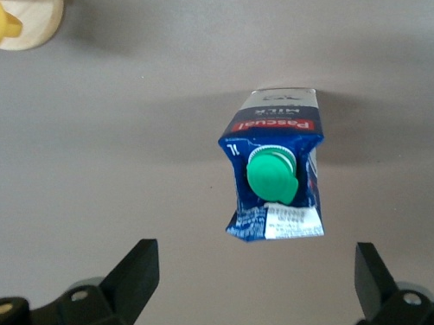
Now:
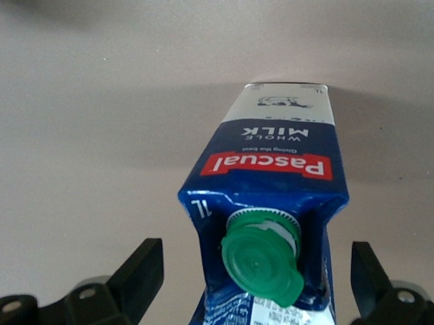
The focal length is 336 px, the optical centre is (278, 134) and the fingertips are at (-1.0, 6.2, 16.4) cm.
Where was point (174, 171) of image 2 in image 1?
[197, 165]
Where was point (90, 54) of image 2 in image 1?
[131, 74]
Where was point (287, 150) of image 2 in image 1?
[285, 118]
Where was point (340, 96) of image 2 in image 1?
[325, 97]
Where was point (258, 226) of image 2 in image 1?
[269, 154]
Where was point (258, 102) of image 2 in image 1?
[263, 98]
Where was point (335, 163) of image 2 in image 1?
[316, 123]
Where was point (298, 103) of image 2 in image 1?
[292, 97]
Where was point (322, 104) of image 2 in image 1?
[310, 97]
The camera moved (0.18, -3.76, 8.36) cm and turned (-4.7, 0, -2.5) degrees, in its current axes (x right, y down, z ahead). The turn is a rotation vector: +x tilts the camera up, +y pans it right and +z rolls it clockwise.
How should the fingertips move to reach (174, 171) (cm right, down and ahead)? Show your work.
Same point in image 1: (197, 165)
Lens distortion: small
Without the rotation = (197, 165) rotated by (4.7, 0, 2.5) degrees = (197, 134)
Parallax in y = 134 - 171 = -37 px
Pixels from centre = 134 - 134 = 0 px
Depth = (focal length * move down - pixels from centre * move ahead) / parallax = (336 * (-3.76) - 0 * 8.36) / (-37) = (-1263.36 - 0) / (-37) = -1263.36 / (-37) = 34.1 cm
Right of the camera = (x - centre x) * depth / focal length = (174 - 278) * 34.1 / 336 = -10.6 cm
Down from the camera = (y - centre y) * depth / focal length = (171 - 134) * 34.1 / 336 = 3.8 cm
From the fingertips = (right, down, depth) - fingertips = (-10.6, 3.8, 34.1) - (-1.0, 6.2, 16.4) = (-9.6, -2.4, 17.7) cm
Between the fingers? no
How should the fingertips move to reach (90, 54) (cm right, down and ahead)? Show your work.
Same point in image 1: (131, 74)
Lens distortion: small
Without the rotation = (131, 74) rotated by (4.7, 0, 2.5) degrees = (132, 39)
Parallax in x = 132 - 90 = 42 px
Pixels from centre = 132 - 278 = -146 px
Depth = (focal length * move right - pixels from centre * move ahead) / parallax = (336 * 0.18 - (-146) * 8.36) / 42 = (60.48 - (-1220.56)) / 42 = 1281.04 / 42 = 30.5 cm
Right of the camera ~ -17.3 cm
Down from the camera ~ -7.3 cm
From the fingertips = (right, down, depth) - fingertips = (-17.3, -7.3, 30.5) - (-1.0, 6.2, 16.4) = (-16.3, -13.5, 14.1) cm
Between the fingers? no
